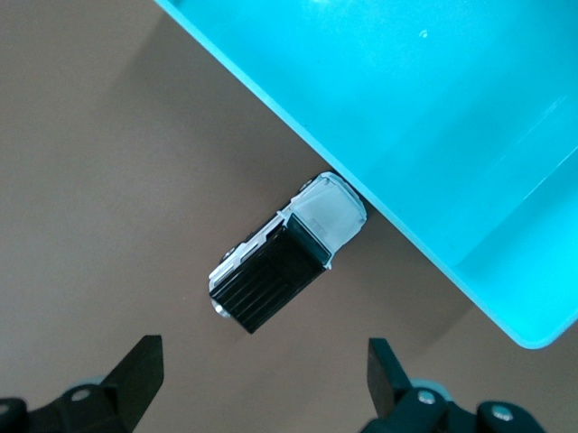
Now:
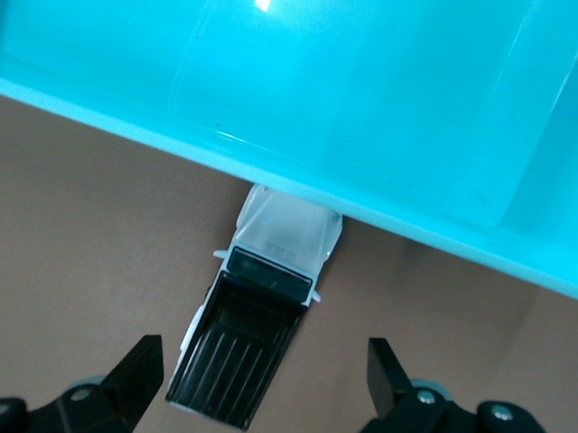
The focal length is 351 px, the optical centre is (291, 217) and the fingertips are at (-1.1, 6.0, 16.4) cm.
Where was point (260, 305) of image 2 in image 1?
[298, 256]
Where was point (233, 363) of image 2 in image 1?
[264, 287]
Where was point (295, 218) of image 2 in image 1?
[337, 211]
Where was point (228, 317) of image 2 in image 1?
[275, 255]
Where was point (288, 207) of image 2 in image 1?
[336, 202]
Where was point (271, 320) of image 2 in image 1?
[301, 268]
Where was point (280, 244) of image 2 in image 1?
[321, 223]
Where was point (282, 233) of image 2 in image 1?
[325, 216]
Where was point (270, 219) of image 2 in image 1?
[321, 204]
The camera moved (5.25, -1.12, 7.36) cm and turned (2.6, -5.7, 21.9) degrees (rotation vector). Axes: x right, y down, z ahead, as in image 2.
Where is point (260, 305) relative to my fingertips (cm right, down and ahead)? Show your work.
In image 1: (298, 256)
Lens distortion: small
With the camera's turn undone = (298, 256) rotated by (-2.6, 5.7, -21.9) degrees = (350, 260)
Shift in x = 350 - 260 = 90 px
Pixels from centre = 350 - 291 = 59 px
Depth = (focal length * move right - pixels from centre * move ahead) / shift = (351 * 5.25 - 59 * 7.36) / 90 = (1842.75 - 434.24) / 90 = 1408.51 / 90 = 15.7 cm
Right of the camera = (x - centre x) * depth / focal length = (260 - 291) * 15.7 / 351 = -1.4 cm
Down from the camera = (y - centre y) * depth / focal length = (305 - 217) * 15.7 / 351 = 3.9 cm
From the fingertips = (right, down, depth) - fingertips = (-1.4, 3.9, 15.7) - (-1.1, 6.0, 16.4) = (-0.3, -2.1, -0.7) cm
Between the fingers? no
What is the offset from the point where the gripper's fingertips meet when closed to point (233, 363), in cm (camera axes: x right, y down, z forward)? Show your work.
In image 1: (264, 287)
Lens distortion: small
With the camera's turn undone = (264, 287) rotated by (-2.6, 5.7, -21.9) degrees = (329, 302)
Shift in x = 329 - 233 = 96 px
Pixels from centre = 329 - 291 = 38 px
Depth = (focal length * move right - pixels from centre * move ahead) / shift = (351 * 5.25 - 38 * 7.36) / 96 = (1842.75 - 279.68) / 96 = 1563.07 / 96 = 16.3 cm
Right of the camera = (x - centre x) * depth / focal length = (233 - 291) * 16.3 / 351 = -2.7 cm
Down from the camera = (y - centre y) * depth / focal length = (363 - 217) * 16.3 / 351 = 6.8 cm
From the fingertips = (right, down, depth) - fingertips = (-2.7, 6.8, 16.3) - (-1.1, 6.0, 16.4) = (-1.6, 0.8, -0.1) cm
Between the fingers? yes
